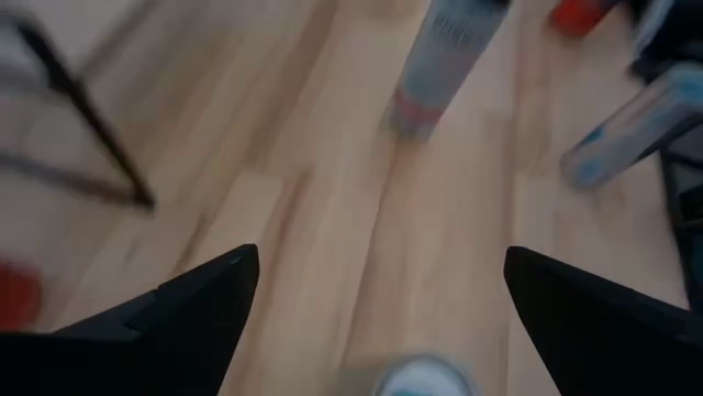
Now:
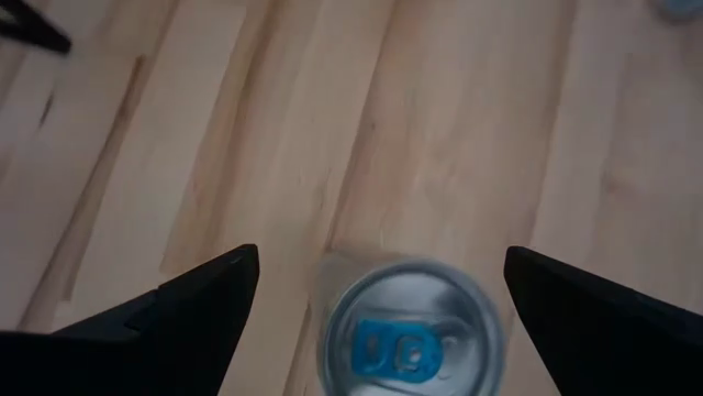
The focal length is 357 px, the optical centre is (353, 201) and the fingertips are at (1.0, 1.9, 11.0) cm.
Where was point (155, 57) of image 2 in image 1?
[215, 217]
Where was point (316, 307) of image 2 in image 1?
out of view
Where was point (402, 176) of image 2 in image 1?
[400, 302]
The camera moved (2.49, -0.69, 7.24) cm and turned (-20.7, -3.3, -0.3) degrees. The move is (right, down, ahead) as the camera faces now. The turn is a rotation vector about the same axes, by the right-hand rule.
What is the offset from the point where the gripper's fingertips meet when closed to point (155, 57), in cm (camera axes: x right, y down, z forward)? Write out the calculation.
Match in image 1: (215, 217)
Lens distortion: small
With the camera's turn undone = (215, 217) rotated by (20.7, 3.3, 0.3) degrees = (232, 84)
Disparity in x = 232 - 155 = 77 px
Pixels from centre = 232 - 353 = -121 px
Depth = (focal length * move right - pixels from centre * move ahead) / disparity = (357 * 2.49 - (-121) * 7.24) / 77 = (888.93 - (-876.04)) / 77 = 1764.97 / 77 = 22.9 cm
Right of the camera: about -12.9 cm
Down from the camera: about -9.3 cm
From the fingertips = (right, down, depth) - fingertips = (-12.9, -9.3, 22.9) - (1.0, 1.9, 11.0) = (-13.9, -11.2, 11.9) cm
Between the fingers? no
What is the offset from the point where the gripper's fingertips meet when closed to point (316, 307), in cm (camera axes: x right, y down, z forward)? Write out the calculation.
Match in image 1: out of view, so can't triangulate
Depth: about 22.3 cm
Right of the camera = (x - centre x) * depth / focal length = (316 - 353) * 22.3 / 357 = -2.3 cm
Down from the camera = (y - centre y) * depth / focal length = (307 - 201) * 22.3 / 357 = 6.6 cm
From the fingertips = (right, down, depth) - fingertips = (-2.3, 6.6, 22.3) - (1.0, 1.9, 11.0) = (-3.3, 4.7, 11.3) cm
Between the fingers? no
